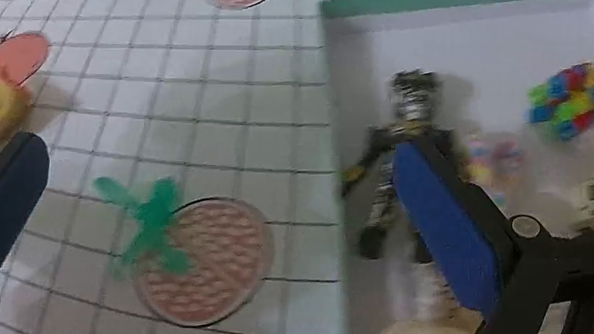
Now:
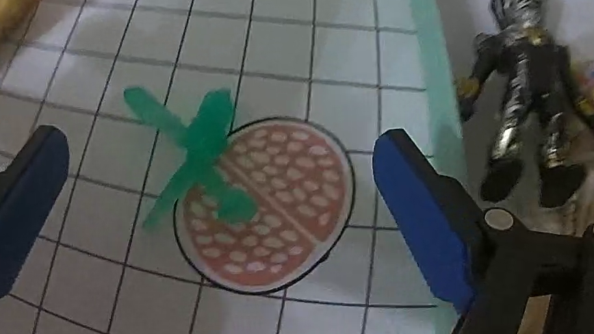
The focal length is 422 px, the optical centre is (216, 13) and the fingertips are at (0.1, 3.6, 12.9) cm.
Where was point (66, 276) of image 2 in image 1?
[56, 314]
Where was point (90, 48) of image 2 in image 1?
[73, 145]
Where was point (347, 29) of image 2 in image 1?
[273, 126]
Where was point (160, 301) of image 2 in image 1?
[124, 332]
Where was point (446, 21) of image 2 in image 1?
[342, 120]
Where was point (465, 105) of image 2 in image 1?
[348, 187]
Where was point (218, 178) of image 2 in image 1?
[167, 243]
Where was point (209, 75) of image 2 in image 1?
[162, 166]
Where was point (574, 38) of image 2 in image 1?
[481, 114]
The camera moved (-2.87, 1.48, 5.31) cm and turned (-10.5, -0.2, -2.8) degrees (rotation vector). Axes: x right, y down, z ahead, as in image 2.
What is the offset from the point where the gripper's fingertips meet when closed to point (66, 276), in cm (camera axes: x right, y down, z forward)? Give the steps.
Same point in image 1: (56, 314)
Lens distortion: too large to triangulate
Depth ≈ 12.9 cm
Right of the camera ≈ -5.6 cm
Down from the camera ≈ 9.9 cm
From the fingertips = (right, down, depth) - fingertips = (-5.6, 9.9, 12.9) - (0.1, 3.6, 12.9) = (-5.7, 6.3, 0.0) cm
Between the fingers? no
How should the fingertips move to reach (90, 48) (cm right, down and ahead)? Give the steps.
Same point in image 1: (73, 145)
Lens distortion: too large to triangulate
Depth ≈ 19.4 cm
Right of the camera ≈ -6.0 cm
Down from the camera ≈ 1.7 cm
From the fingertips = (right, down, depth) - fingertips = (-6.0, 1.7, 19.4) - (0.1, 3.6, 12.9) = (-6.1, -1.9, 6.5) cm
Between the fingers? no
